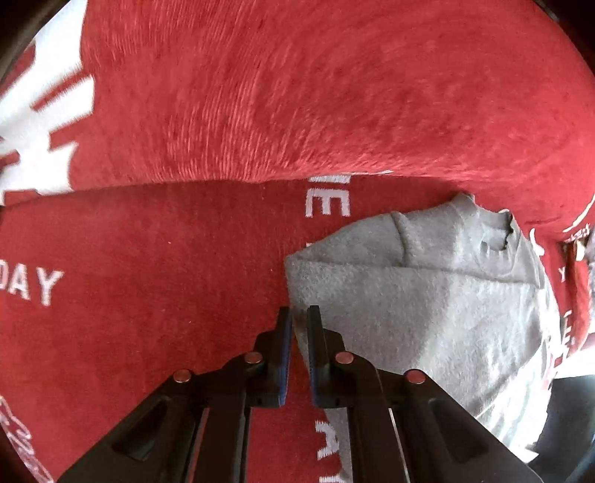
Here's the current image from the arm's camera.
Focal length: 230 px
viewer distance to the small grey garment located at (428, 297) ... 14.0cm
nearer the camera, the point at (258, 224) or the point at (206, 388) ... The point at (206, 388)
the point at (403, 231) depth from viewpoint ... 15.5cm
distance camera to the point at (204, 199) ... 13.7cm
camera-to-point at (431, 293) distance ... 14.1cm
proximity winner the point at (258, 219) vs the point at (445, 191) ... The point at (258, 219)
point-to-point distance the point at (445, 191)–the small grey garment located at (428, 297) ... 11.9cm
